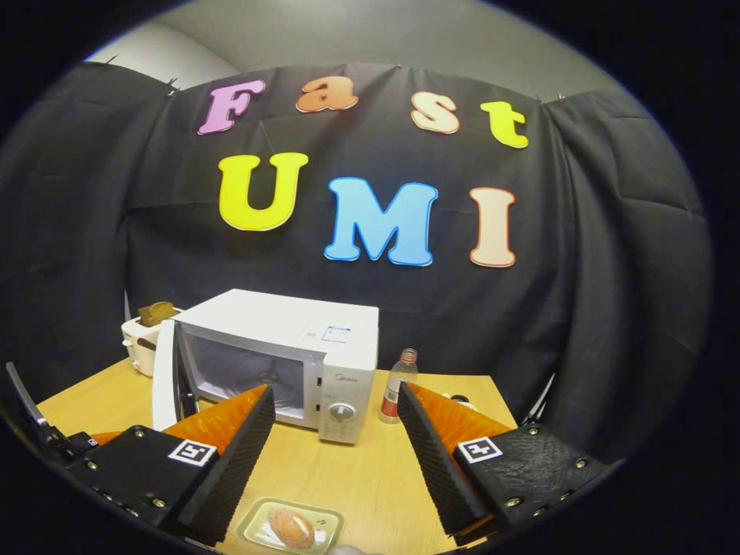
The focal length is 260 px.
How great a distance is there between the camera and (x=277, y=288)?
0.80 metres

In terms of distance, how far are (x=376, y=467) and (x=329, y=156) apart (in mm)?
971

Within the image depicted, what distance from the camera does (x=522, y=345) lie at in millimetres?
771

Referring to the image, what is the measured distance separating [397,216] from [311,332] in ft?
1.68

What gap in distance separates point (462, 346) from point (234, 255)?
34.39 inches

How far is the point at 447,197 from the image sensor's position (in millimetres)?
769

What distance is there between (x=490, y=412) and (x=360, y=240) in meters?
0.69

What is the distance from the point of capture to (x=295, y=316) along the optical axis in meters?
0.51

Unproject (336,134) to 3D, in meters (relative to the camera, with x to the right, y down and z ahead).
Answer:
(-0.095, -0.569, 0.741)

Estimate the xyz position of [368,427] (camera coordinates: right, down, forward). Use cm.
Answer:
(0.9, 37.9, 47.2)

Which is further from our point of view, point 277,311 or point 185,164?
point 185,164

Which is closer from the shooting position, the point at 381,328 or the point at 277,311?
the point at 277,311

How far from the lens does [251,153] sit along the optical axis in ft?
2.42

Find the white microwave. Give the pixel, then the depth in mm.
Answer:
(302, 341), 396 mm

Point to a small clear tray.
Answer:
[292,527]

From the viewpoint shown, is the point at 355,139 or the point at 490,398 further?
the point at 355,139

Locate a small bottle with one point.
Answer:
[398, 386]

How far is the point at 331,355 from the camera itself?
36.3 centimetres

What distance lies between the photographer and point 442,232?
0.78 m

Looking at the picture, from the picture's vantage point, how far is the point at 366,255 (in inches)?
31.19
